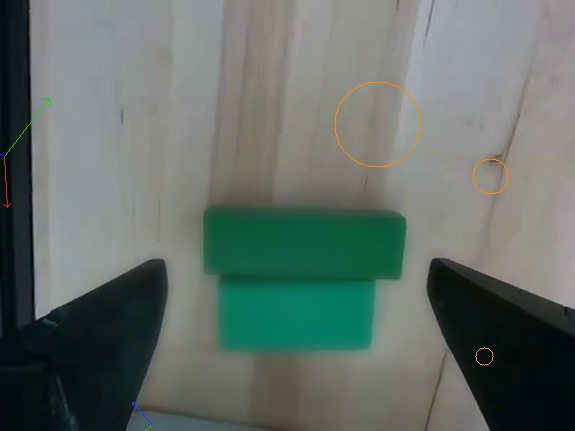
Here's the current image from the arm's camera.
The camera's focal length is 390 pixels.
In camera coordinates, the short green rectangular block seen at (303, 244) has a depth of 5.7 inches.
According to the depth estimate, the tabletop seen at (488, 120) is 6.0 inches from the camera.
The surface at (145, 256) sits 6.3 inches from the camera.
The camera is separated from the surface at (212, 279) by 6.4 inches.
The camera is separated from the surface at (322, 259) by 5.8 inches.
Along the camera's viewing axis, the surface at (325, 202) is 6.2 inches out.
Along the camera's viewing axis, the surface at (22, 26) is 5.4 inches out.
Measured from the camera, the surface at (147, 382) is 6.7 inches away.
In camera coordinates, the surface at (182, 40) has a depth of 5.6 inches.
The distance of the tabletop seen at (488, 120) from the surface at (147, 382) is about 7.1 inches.
